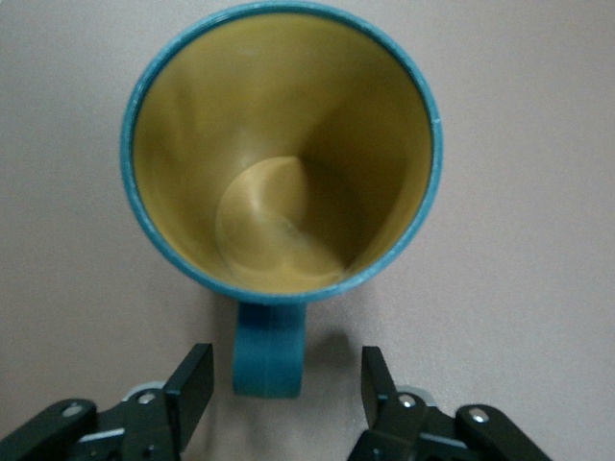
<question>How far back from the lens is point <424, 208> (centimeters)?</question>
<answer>about 9.2cm</answer>
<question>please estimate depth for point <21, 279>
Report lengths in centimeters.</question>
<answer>about 17.3cm</answer>
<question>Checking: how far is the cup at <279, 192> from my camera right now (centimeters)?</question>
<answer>about 18.8cm</answer>
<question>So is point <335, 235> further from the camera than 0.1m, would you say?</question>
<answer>yep</answer>
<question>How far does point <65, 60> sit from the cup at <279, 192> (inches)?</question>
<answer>about 5.4in</answer>
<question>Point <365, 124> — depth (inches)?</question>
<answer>about 5.3in</answer>
